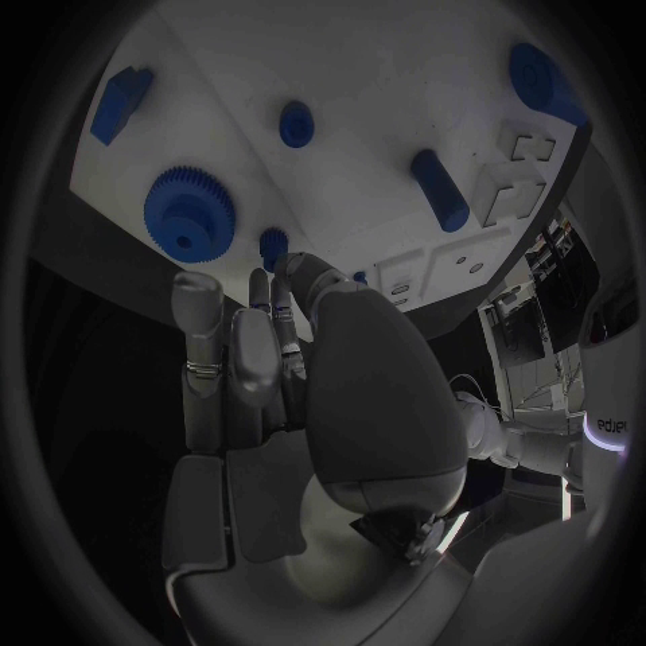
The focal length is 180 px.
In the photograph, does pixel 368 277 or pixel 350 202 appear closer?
pixel 350 202

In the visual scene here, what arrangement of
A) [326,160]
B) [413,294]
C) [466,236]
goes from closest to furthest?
[326,160] < [466,236] < [413,294]

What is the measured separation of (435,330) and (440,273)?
1.277 ft

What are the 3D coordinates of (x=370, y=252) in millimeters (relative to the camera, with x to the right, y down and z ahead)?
(50, -54, 165)

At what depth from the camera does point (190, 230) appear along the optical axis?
8.5cm

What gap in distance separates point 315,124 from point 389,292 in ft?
0.627

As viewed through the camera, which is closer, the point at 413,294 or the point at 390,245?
the point at 390,245

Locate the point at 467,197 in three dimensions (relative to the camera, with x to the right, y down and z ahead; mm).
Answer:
(121, -81, 103)

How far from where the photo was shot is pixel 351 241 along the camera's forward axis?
15.0cm

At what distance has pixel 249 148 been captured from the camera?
7.5cm

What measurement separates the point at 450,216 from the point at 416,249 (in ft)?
0.372

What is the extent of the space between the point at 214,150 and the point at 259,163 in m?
0.026

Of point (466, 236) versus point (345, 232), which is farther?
point (466, 236)

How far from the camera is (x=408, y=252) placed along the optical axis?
170 mm

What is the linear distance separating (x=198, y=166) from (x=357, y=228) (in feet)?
0.356

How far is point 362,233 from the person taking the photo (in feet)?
0.470

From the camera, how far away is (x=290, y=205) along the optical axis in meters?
0.099

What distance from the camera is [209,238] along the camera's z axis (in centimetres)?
9.6

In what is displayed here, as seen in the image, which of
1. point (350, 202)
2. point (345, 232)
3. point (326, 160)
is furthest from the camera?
point (345, 232)

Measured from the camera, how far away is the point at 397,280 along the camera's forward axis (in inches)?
7.90

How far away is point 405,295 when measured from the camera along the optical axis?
9.32 inches

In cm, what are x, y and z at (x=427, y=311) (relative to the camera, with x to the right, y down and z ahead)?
(23.0, -1.8, 34.3)

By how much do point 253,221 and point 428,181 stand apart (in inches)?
4.39
